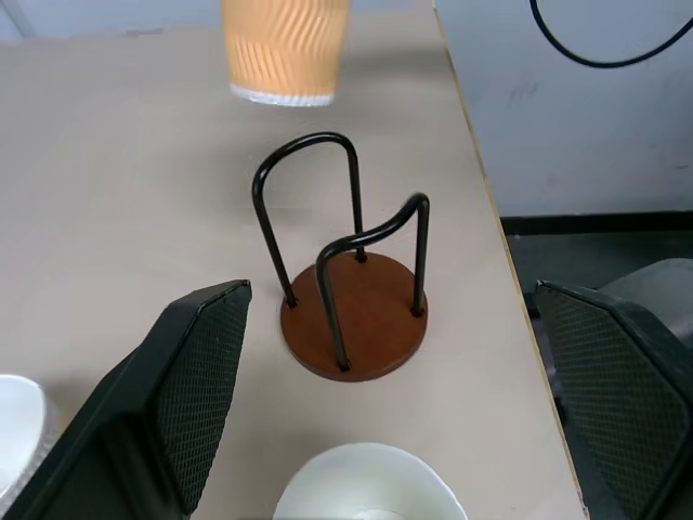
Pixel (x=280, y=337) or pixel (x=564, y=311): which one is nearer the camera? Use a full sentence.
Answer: For pixel (x=280, y=337) versus pixel (x=564, y=311), closer to the camera is pixel (x=564, y=311).
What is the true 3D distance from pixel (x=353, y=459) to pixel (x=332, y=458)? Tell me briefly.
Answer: Straight-line distance, pixel (x=353, y=459) to pixel (x=332, y=458): 9 mm.
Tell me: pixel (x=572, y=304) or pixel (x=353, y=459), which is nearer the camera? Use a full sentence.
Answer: Pixel (x=572, y=304) and pixel (x=353, y=459) differ in depth, and the closer of them is pixel (x=572, y=304).
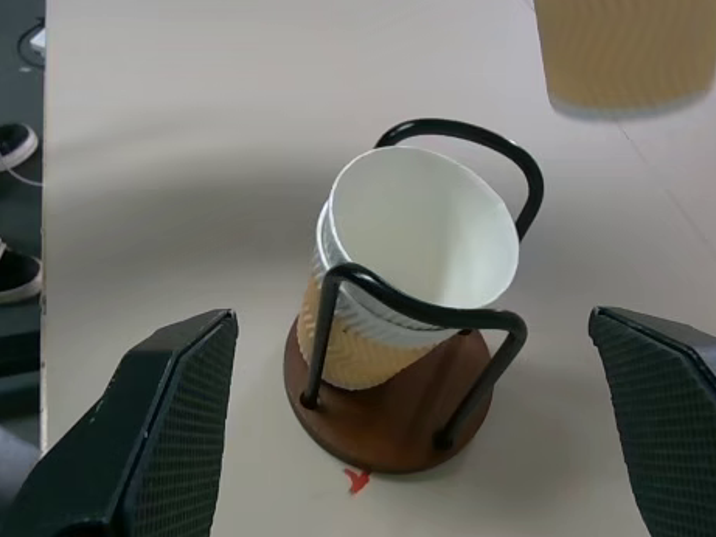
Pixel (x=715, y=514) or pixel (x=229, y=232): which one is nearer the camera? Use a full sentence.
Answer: For pixel (x=715, y=514) versus pixel (x=229, y=232), closer to the camera is pixel (x=715, y=514).
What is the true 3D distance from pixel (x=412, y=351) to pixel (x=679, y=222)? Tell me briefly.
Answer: Straight-line distance, pixel (x=412, y=351) to pixel (x=679, y=222): 266 mm.
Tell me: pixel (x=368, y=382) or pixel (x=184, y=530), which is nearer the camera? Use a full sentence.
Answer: Pixel (x=368, y=382) and pixel (x=184, y=530) differ in depth, and the closer of them is pixel (x=184, y=530).
